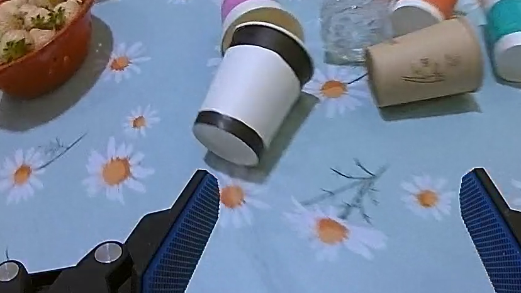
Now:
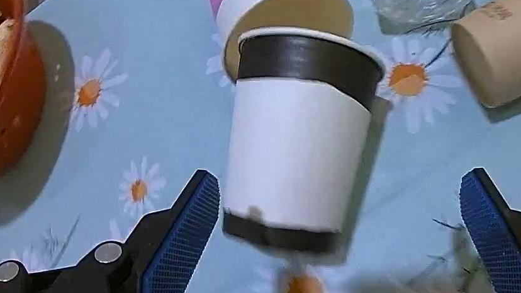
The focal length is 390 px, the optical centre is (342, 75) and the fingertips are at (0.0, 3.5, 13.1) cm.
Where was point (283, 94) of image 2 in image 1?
[252, 55]
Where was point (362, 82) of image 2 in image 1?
[300, 65]
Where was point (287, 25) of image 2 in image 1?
[263, 21]
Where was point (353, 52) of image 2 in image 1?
[297, 45]
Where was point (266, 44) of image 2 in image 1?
[248, 30]
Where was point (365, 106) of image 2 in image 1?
[297, 78]
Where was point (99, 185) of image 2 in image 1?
[109, 115]
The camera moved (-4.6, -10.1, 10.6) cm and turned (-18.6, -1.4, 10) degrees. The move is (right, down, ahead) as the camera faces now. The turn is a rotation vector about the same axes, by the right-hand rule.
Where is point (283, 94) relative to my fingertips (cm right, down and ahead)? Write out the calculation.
Match in image 1: (252, 55)
Lens distortion: small
With the camera's turn undone = (252, 55) rotated by (18.6, 1.4, -10) degrees = (243, -61)
Disparity in y = -61 − 94 = -155 px
Pixels from centre = -61 − 75 = -136 px
Depth = (focal length × move down − pixels from centre × move ahead) / disparity = (390 × (-10.1) − (-136) × 10.6) / (-155) = (-3939 − (-1441.6)) / (-155) = -2497.4 / (-155) = 16.1 cm
Right of the camera = (x − centre x) × depth / focal length = (283 − 342) × 16.1 / 390 = -2.4 cm
Down from the camera = (y − centre y) × depth / focal length = (94 − 75) × 16.1 / 390 = 0.8 cm
From the fingertips = (right, down, depth) − fingertips = (-2.4, 0.8, 16.1) − (0.0, 3.5, 13.1) = (-2.4, -2.7, 3.0) cm
Between the fingers? no
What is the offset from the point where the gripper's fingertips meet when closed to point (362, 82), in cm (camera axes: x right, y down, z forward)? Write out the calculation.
Match in image 1: (300, 65)
Lens distortion: small
With the camera's turn undone = (300, 65) rotated by (18.6, 1.4, -10) degrees = (295, -59)
Disparity in y = -59 − 82 = -141 px
Pixels from centre = -59 − 75 = -134 px
Depth = (focal length × move down − pixels from centre × move ahead) / disparity = (390 × (-10.1) − (-134) × 10.6) / (-141) = (-3939 − (-1420.4)) / (-141) = -2518.6 / (-141) = 17.9 cm
Right of the camera = (x − centre x) × depth / focal length = (362 − 342) × 17.9 / 390 = 0.9 cm
Down from the camera = (y − centre y) × depth / focal length = (82 − 75) × 17.9 / 390 = 0.3 cm
From the fingertips = (right, down, depth) − fingertips = (0.9, 0.3, 17.9) − (0.0, 3.5, 13.1) = (0.9, -3.2, 4.8) cm
Between the fingers? no
